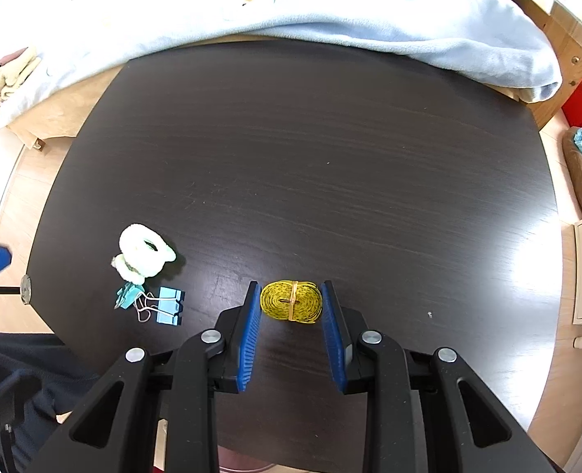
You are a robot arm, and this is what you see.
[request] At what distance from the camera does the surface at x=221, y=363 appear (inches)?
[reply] Depth: 2.8 in.
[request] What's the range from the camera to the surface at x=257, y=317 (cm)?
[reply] Looks like 10.8 cm.
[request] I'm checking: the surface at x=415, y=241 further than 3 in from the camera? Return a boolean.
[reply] True
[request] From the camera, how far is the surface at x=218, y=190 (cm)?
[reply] About 18.4 cm from the camera.
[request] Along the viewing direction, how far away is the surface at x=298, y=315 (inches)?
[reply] Around 4.8 in.
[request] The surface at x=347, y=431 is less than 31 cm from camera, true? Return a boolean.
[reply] True
